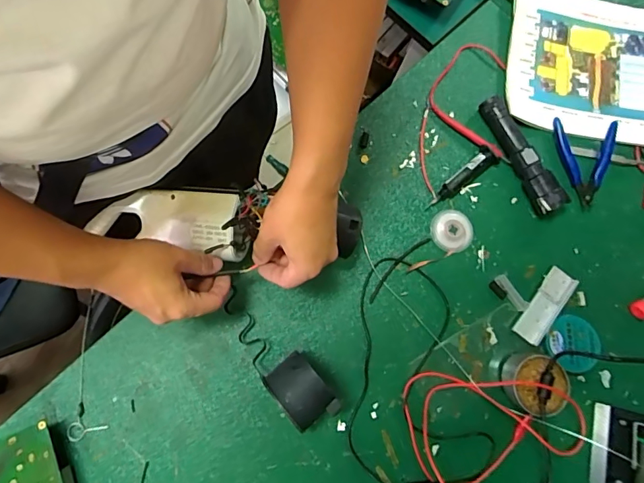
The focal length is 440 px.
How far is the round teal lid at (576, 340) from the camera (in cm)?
51.6
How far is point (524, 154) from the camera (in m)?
0.551
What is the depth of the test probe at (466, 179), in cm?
56.3
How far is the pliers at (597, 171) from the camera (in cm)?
57.9
